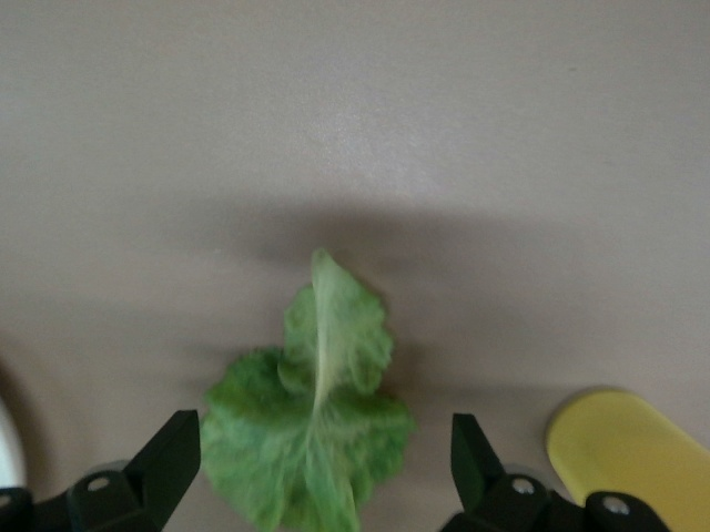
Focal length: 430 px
in-plane offset from the gripper's centerline to the green lettuce leaf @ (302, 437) (inches): left: 0.7; down: 1.6
the green lettuce leaf depth value (inches): 9.1
